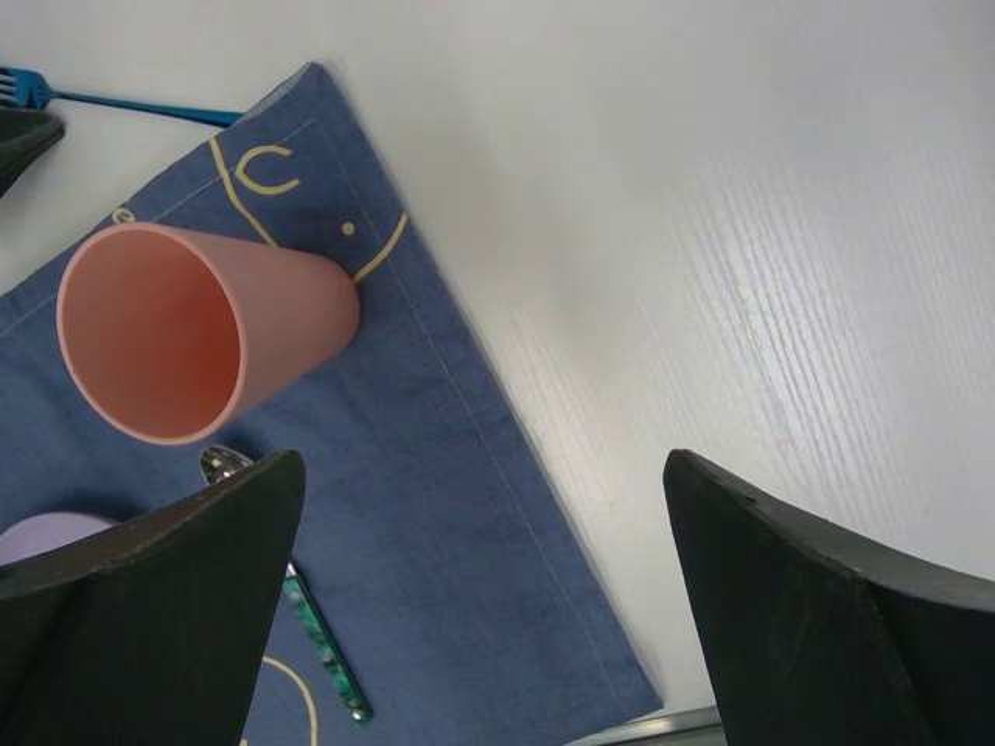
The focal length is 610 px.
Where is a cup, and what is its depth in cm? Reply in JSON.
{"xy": [188, 325], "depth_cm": 30.1}
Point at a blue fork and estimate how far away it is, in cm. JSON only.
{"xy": [25, 89], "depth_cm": 36.7}
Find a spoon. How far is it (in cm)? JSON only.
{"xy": [219, 459], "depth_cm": 36.7}
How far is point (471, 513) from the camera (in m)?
0.357
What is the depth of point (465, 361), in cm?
33.9
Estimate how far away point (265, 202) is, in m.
0.340
